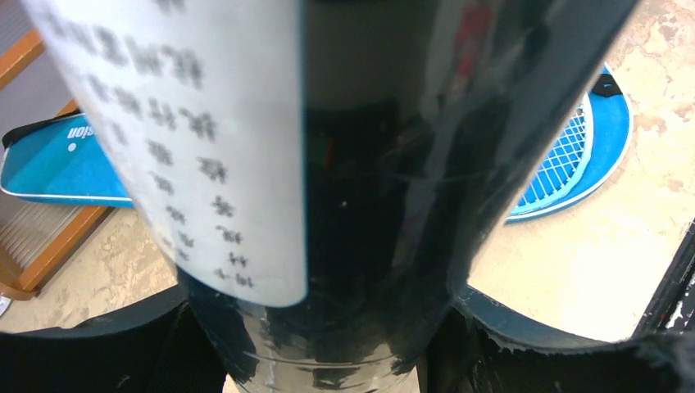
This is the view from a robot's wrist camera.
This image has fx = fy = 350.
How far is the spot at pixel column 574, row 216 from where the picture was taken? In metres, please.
0.322 metres.
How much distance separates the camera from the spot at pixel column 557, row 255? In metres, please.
0.311 metres.
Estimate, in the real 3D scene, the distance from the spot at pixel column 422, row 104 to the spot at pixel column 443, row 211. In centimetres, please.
1.8 centimetres.
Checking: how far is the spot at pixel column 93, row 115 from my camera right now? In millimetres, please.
50 millimetres.
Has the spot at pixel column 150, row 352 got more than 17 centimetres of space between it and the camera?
No.
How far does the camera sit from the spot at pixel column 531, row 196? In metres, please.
0.316 metres.
